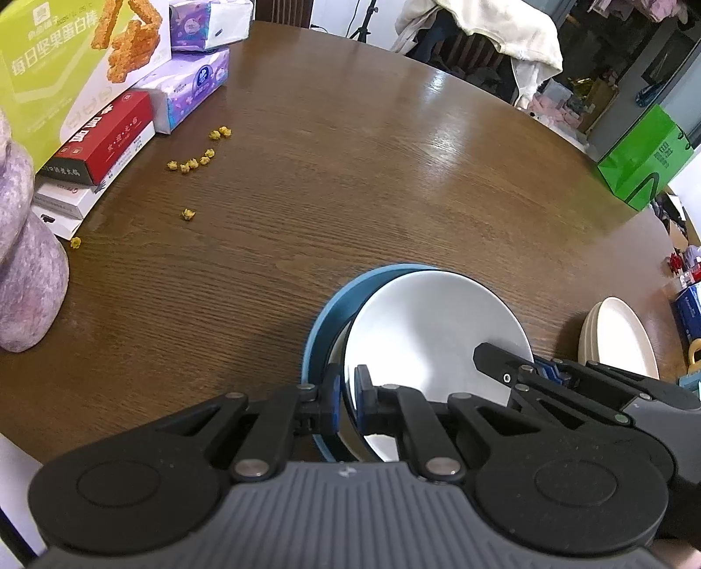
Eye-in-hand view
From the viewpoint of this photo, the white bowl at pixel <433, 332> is 18.8 centimetres away.
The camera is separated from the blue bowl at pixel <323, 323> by 17.1 centimetres.
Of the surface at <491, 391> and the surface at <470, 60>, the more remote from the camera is the surface at <470, 60>.
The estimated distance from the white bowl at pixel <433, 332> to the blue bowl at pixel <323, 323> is 6.6 centimetres.
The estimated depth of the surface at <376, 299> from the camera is 16.4 centimetres.
